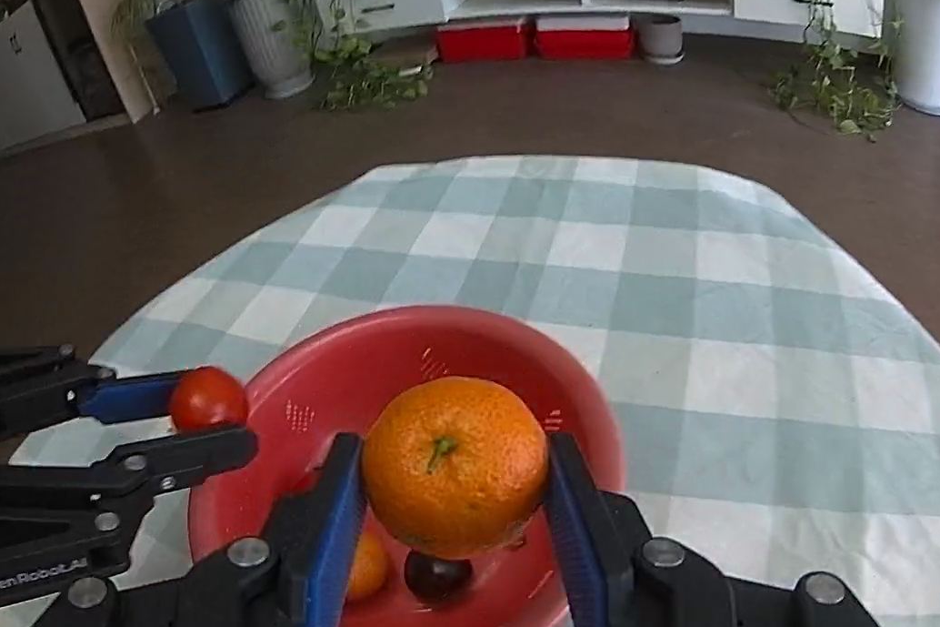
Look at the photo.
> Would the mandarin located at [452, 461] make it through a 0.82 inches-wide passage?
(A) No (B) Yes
(A) No
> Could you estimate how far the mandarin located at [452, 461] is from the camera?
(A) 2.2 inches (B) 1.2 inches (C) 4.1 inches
(C) 4.1 inches
